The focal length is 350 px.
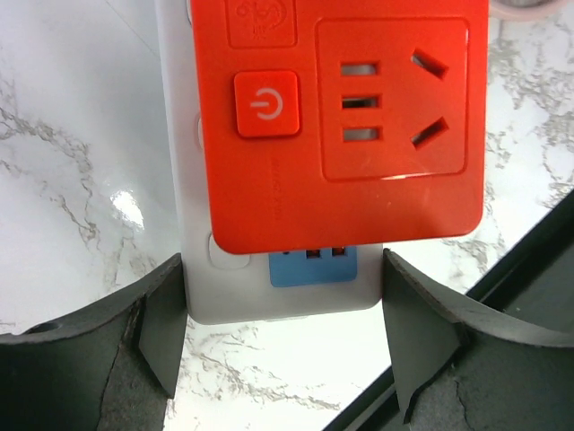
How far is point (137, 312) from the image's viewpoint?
0.292 ft

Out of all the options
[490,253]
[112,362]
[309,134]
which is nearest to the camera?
[112,362]

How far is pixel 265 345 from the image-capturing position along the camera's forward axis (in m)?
0.214

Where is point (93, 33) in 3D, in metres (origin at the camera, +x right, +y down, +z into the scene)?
(-0.087, -0.080, 0.152)

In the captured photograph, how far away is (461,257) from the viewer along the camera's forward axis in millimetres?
237

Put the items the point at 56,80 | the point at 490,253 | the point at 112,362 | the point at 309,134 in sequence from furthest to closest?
1. the point at 490,253
2. the point at 56,80
3. the point at 309,134
4. the point at 112,362

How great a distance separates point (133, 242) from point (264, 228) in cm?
10.6

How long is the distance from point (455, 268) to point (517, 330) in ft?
0.590

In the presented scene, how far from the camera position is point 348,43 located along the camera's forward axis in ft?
0.303

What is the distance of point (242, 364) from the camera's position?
213 mm

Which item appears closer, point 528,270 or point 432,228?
point 432,228

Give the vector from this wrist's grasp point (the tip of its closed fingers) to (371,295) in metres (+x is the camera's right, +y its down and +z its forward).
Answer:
(0.032, 0.012, -0.014)

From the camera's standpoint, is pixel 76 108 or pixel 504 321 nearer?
pixel 504 321

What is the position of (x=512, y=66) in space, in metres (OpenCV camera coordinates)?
(0.133, -0.091, 0.211)

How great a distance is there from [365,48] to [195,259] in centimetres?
8.6

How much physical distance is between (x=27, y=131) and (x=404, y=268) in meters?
0.169

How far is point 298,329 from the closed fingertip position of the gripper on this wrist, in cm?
8.5

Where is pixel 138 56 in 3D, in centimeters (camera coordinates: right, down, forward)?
(-7.0, -7.3, 15.8)

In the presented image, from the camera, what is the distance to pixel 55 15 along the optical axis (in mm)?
147

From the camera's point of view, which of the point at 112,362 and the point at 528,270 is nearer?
the point at 112,362

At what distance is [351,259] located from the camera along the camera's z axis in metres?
0.128

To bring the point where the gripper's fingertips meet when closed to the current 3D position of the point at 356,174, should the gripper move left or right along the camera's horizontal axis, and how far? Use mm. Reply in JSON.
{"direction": "right", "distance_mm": 20}

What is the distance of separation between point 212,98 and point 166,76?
31 millimetres

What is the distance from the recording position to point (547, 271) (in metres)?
0.261

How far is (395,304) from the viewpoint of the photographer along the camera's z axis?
12.2 centimetres

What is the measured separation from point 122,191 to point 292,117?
4.48 inches

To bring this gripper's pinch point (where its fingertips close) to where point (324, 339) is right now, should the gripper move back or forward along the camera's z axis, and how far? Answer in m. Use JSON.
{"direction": "forward", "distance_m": 0.075}
